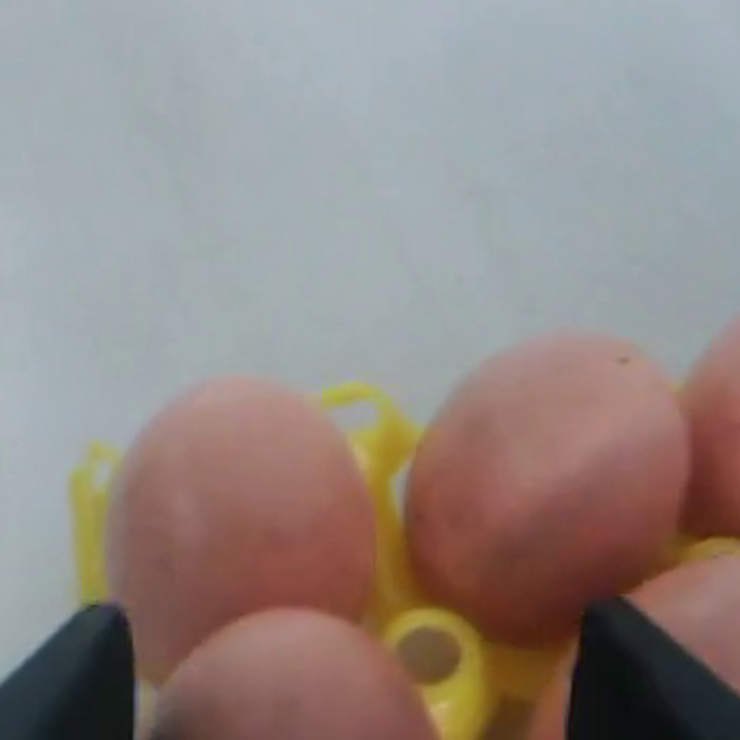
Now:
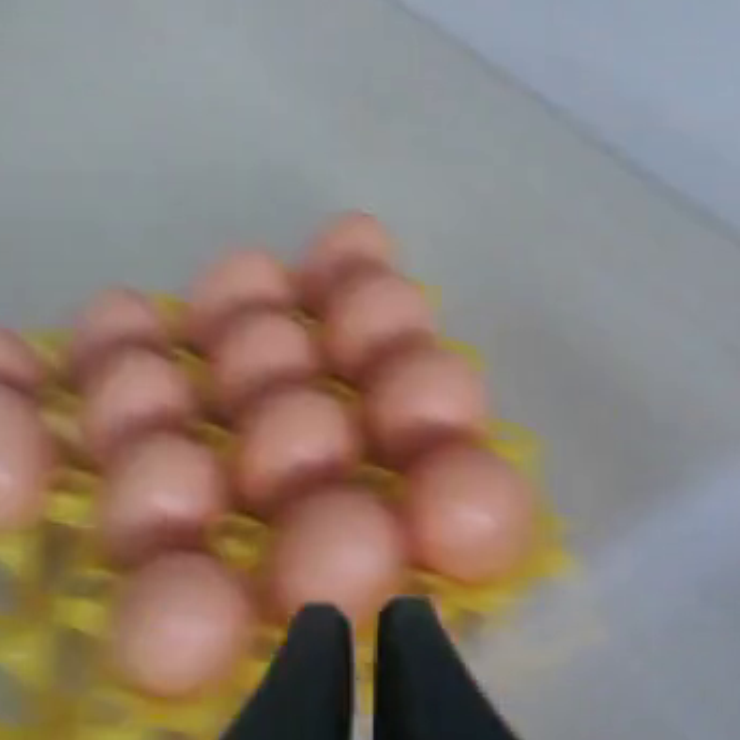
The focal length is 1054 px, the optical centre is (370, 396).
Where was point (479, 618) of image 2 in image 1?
out of view
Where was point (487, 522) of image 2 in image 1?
out of view
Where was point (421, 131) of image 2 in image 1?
out of view
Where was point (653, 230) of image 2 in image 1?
out of view
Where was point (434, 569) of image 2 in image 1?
out of view
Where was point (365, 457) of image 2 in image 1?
out of view
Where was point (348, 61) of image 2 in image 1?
out of view
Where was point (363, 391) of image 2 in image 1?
out of view
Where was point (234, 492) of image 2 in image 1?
out of view
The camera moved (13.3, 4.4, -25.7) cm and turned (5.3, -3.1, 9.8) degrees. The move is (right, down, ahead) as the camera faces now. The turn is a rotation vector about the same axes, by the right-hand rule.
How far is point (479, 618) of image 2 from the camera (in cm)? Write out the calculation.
In image 1: out of view, so can't triangulate
Depth by eye ≈ 35.5 cm
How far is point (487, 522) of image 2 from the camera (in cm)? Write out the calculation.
In image 1: out of view, so can't triangulate
Depth by eye ≈ 34.4 cm
